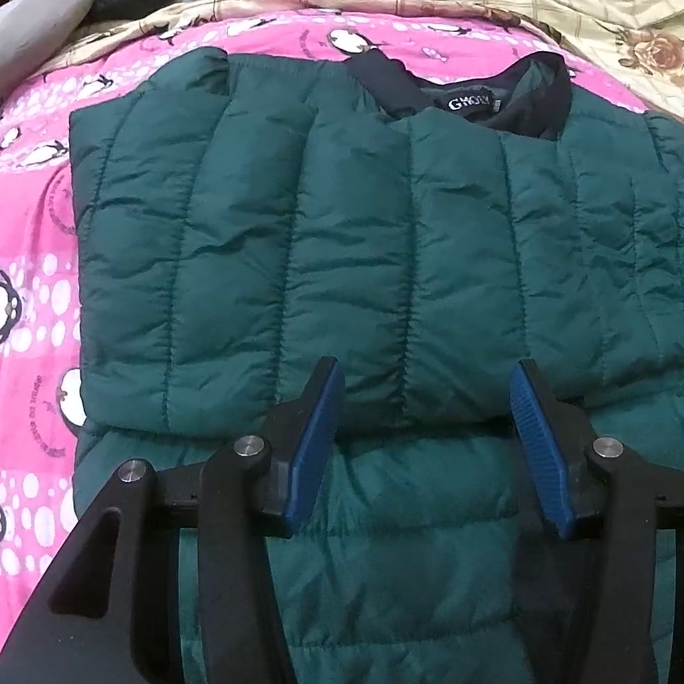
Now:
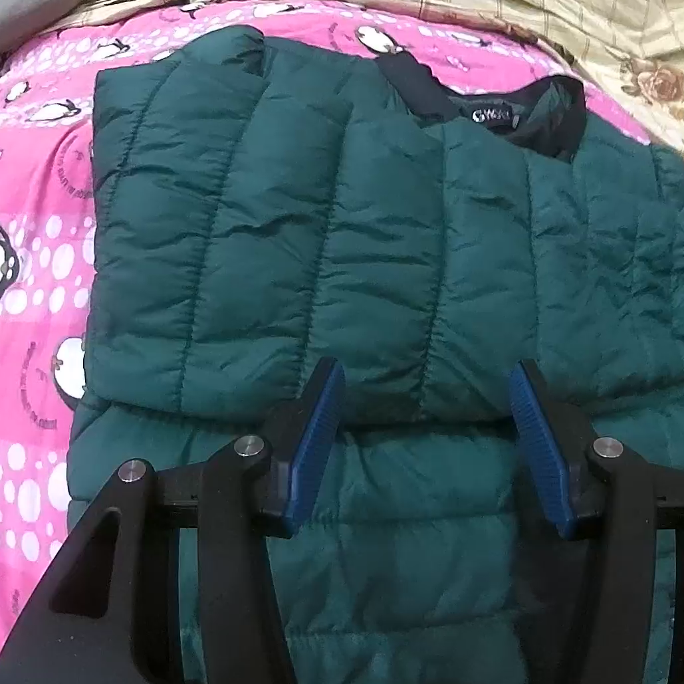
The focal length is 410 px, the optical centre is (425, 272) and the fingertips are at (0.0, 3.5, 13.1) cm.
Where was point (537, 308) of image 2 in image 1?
[523, 298]
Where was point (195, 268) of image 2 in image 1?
[168, 292]
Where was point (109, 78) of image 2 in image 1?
[80, 116]
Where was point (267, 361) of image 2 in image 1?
[243, 377]
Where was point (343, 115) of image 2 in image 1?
[306, 122]
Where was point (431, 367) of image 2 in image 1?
[409, 370]
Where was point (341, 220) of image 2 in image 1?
[304, 228]
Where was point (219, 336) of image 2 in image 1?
[196, 356]
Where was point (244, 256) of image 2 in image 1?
[213, 275]
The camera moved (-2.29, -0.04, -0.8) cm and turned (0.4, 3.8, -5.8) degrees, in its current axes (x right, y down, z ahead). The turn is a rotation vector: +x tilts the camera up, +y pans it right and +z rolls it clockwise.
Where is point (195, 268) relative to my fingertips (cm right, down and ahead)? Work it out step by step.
In image 1: (168, 292)
Lens distortion: too large to triangulate
Depth ≈ 14.0 cm
Right of the camera ≈ -8.8 cm
Down from the camera ≈ -0.2 cm
Offset = (right, down, depth) - fingertips = (-8.8, -0.2, 14.0) - (0.0, 3.5, 13.1) = (-8.8, -3.7, 0.9) cm
Between the fingers? no
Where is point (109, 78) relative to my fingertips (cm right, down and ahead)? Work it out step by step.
In image 1: (80, 116)
Lens distortion: too large to triangulate
Depth ≈ 15.2 cm
Right of the camera ≈ -17.0 cm
Down from the camera ≈ -10.5 cm
Offset = (right, down, depth) - fingertips = (-17.0, -10.5, 15.2) - (0.0, 3.5, 13.1) = (-17.0, -14.0, 2.1) cm
Between the fingers? no
